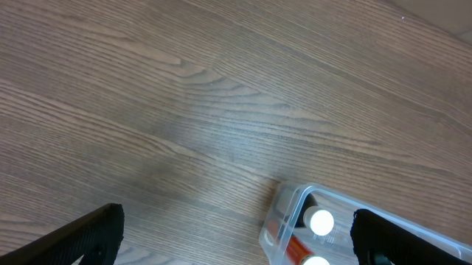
Tell me if the white cap located at (318, 220) is wider than 2 cm. True or false?
True
How far into the scene is the white cap located at (318, 220), counting from the camera (cm)?
Approximately 27.6 cm
